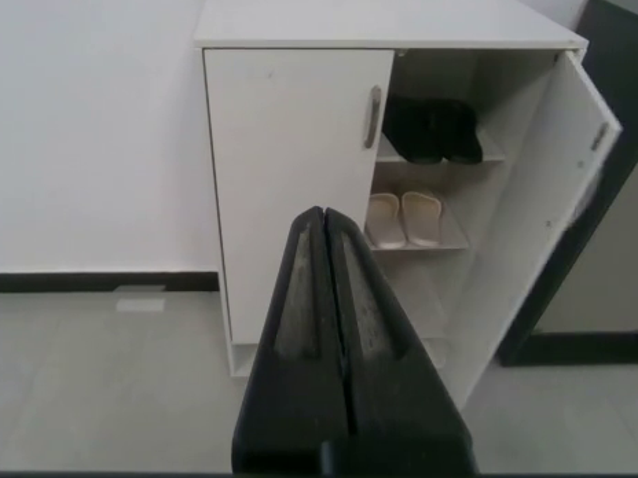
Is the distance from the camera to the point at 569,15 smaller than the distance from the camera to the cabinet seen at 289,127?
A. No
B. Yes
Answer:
A. No
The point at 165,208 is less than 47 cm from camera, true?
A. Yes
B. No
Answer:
B. No
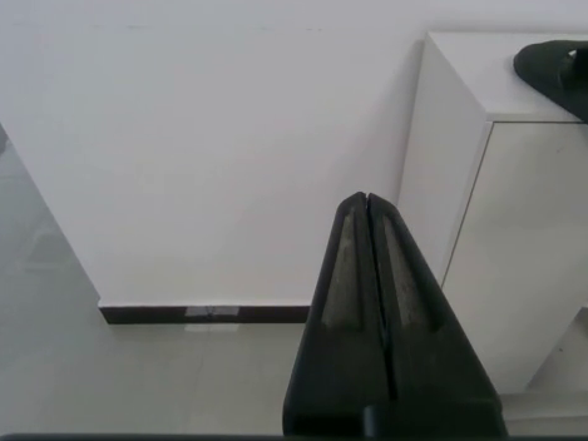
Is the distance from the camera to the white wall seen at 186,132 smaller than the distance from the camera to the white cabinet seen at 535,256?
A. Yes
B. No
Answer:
B. No
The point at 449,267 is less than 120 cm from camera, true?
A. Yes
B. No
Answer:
A. Yes
